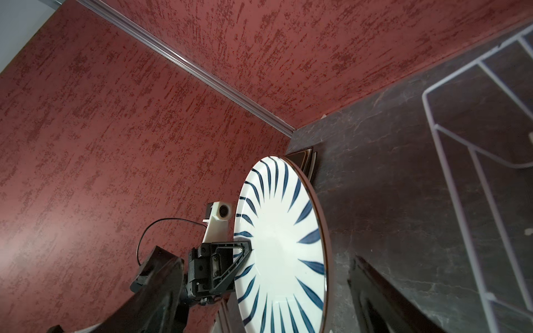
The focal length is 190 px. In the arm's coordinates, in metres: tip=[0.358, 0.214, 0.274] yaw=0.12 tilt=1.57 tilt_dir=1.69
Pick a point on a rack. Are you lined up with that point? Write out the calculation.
Rack: at (450, 178)
Where the gripper would land if it went straight down: below the image
Error right in the image ≈ 0.098 m
Error up in the image ≈ 0.160 m
Image right, in the arm's axes = (cos(yaw), sin(yaw)) = (cos(0.12), sin(0.12)) = (0.993, 0.120)
Image up, in the arm's axes = (-sin(yaw), cos(yaw)) = (-0.120, 0.993)
Move = error right · image right + error up · image up = 0.098 · (0.993, 0.120) + 0.160 · (-0.120, 0.993) = (0.078, 0.171) m
New position = tip + move = (0.358, 0.214) + (0.078, 0.171) = (0.436, 0.385) m
Length of the move = √(0.078² + 0.171²) = 0.188 m
Lined up (within 0.02 m)? 0.188 ≥ 0.02, so no
